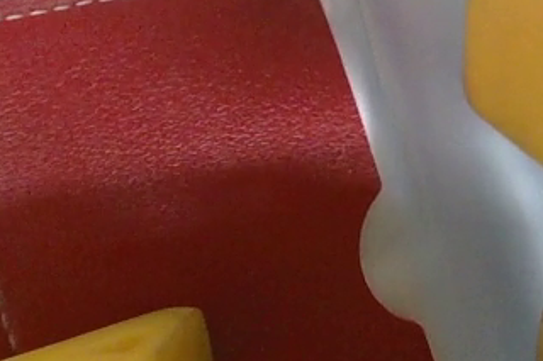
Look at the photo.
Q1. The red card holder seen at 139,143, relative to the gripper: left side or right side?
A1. left

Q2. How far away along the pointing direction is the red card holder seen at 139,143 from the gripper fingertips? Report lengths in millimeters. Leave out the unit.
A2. 16

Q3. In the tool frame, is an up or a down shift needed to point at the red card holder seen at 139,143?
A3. up

